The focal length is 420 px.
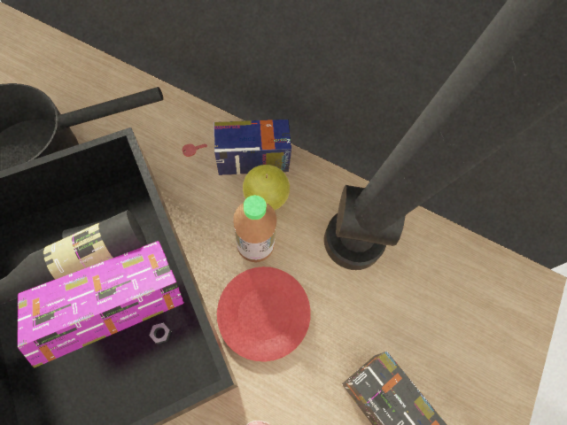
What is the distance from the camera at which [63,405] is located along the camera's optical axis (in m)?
0.58

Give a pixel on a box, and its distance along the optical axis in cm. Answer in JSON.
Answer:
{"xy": [252, 145], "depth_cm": 68.3}

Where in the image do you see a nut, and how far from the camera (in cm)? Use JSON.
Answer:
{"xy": [156, 329], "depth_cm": 62.3}

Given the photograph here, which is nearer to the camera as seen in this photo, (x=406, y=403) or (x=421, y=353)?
(x=406, y=403)

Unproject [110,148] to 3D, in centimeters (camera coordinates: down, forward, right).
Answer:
(-9.8, 63.8, -26.4)

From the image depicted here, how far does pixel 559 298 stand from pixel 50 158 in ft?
2.70

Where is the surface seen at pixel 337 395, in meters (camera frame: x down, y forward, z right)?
(0.267, 0.611, 0.078)

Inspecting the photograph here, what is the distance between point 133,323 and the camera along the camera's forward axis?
51.3 cm

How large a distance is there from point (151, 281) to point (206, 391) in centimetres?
14.8

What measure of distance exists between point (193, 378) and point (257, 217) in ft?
0.85

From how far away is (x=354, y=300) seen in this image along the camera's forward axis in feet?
2.19

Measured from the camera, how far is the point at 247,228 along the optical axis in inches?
22.67

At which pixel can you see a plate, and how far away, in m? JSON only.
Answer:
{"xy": [263, 313], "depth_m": 0.648}

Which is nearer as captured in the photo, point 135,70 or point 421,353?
point 421,353

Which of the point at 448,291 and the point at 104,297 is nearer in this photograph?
the point at 104,297

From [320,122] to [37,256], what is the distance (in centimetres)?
49.7

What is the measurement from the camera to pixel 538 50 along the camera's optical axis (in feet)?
0.61

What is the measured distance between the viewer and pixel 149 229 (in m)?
0.69

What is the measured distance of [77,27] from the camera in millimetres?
907

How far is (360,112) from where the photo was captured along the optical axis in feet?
2.27
